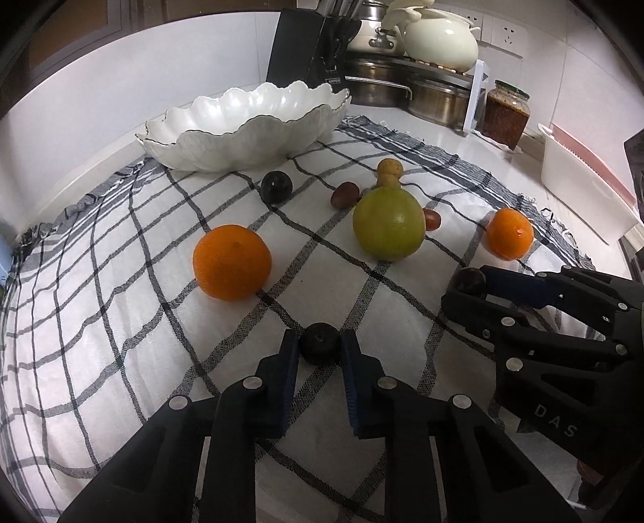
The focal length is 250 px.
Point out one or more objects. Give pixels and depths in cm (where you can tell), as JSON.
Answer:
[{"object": "large green fruit", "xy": [389, 223], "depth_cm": 13.6}, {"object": "small dark fruit", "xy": [320, 344], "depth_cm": 11.5}, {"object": "white-pink bin", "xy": [584, 177]}, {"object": "checked cloth", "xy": [121, 282], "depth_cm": 15.4}, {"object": "white scalloped bowl", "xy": [246, 125], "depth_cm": 17.1}]

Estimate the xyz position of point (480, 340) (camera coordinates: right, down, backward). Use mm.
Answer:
(99, 41, -124)

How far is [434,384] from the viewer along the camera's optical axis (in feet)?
0.363

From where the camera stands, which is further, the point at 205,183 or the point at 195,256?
the point at 205,183

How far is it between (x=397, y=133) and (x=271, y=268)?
0.305 meters

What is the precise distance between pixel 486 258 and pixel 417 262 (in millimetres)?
66

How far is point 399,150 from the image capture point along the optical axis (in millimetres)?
284

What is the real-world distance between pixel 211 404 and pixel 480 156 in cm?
45.6

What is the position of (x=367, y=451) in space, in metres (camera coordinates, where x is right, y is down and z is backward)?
(0.022, 0.083, -0.092)

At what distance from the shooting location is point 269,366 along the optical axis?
91 millimetres

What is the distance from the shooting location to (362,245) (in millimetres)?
150

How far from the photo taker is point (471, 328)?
105 mm

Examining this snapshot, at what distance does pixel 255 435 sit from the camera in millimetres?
63

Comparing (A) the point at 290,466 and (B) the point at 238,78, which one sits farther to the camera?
(B) the point at 238,78

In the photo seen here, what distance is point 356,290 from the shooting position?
0.490ft

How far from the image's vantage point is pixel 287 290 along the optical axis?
0.491 feet

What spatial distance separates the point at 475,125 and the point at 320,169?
429mm

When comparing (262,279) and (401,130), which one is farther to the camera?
(401,130)
